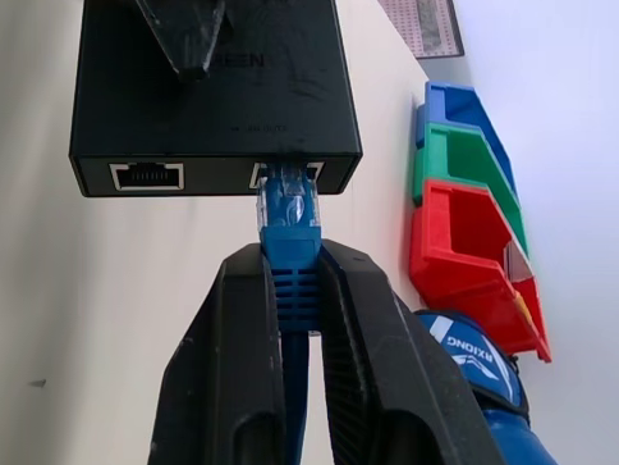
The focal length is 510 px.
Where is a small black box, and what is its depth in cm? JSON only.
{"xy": [152, 135], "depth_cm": 10.3}
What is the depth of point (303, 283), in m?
0.10
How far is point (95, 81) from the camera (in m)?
0.11
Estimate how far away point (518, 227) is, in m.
0.64
